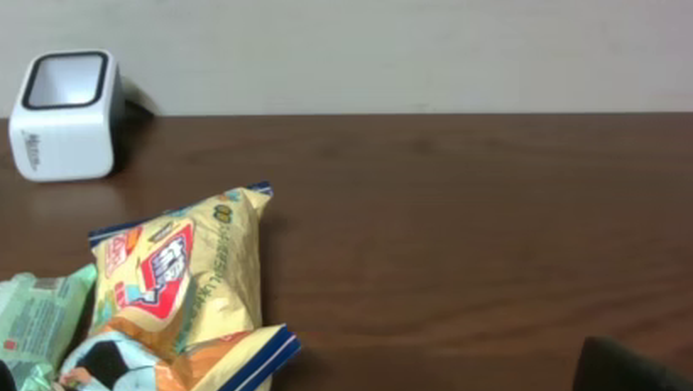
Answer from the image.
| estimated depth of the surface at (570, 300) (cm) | 37 |
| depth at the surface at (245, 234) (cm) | 33 |
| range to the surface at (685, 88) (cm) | 63 |
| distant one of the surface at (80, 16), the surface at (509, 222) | surface at (80, 16) |
